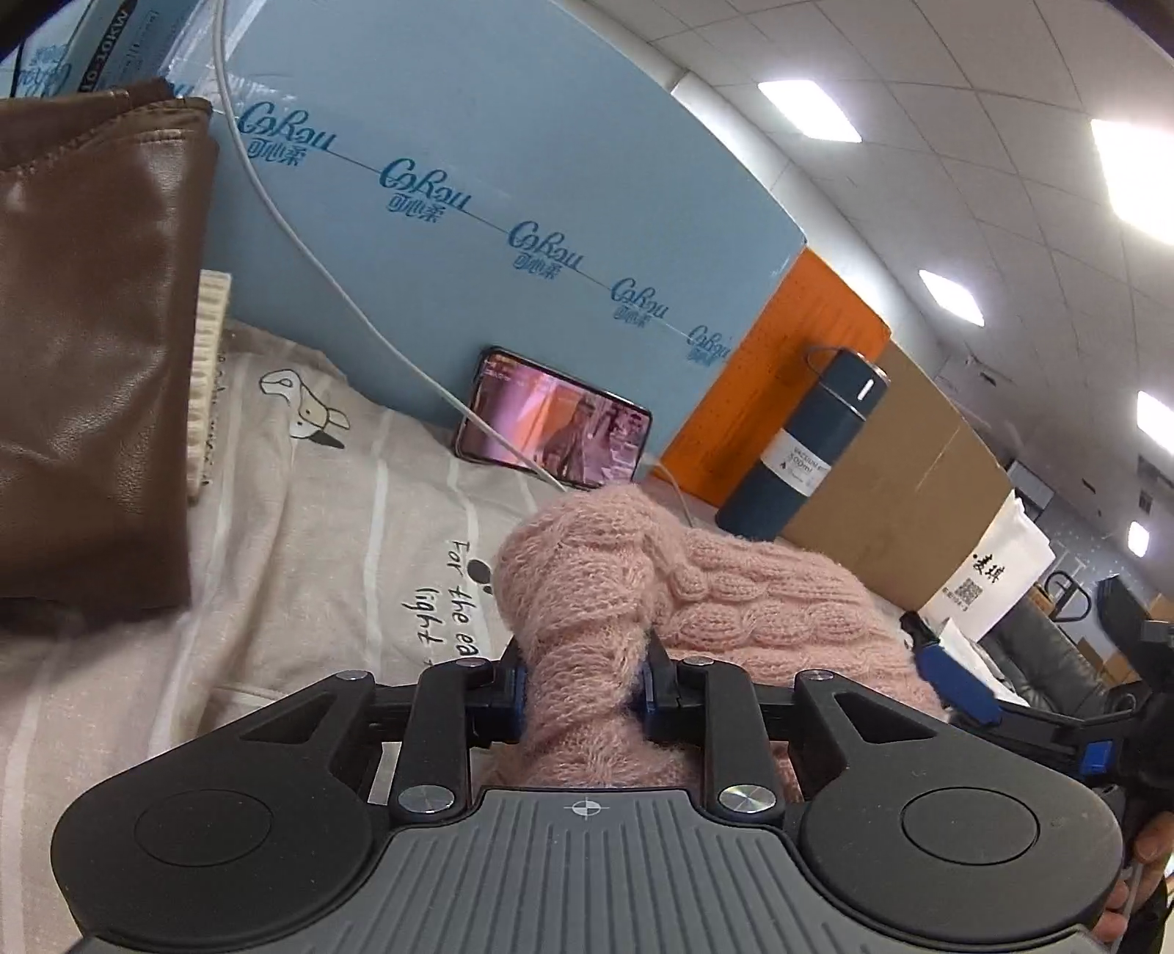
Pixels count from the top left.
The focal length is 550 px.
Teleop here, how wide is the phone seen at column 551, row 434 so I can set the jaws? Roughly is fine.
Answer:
The phone seen at column 551, row 434: about 70 millimeters.
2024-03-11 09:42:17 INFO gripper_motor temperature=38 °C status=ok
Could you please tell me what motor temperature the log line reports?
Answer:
The log line reports a gripper motor temperature of 38 °C.
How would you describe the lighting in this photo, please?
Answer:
Bright, from overhead ceiling panels.
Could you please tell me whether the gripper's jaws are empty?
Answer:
No, they aren't empty.
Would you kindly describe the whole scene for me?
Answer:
A gripper is holding a pink cable-knit item above a light, striped cloth printed with drawings and writing. Behind it, a phone leans against a light blue box, with a dark blue bottle near orange and brown panels. A brown leather-like item is on the left, and a room with ceiling lights stretches away on the right.
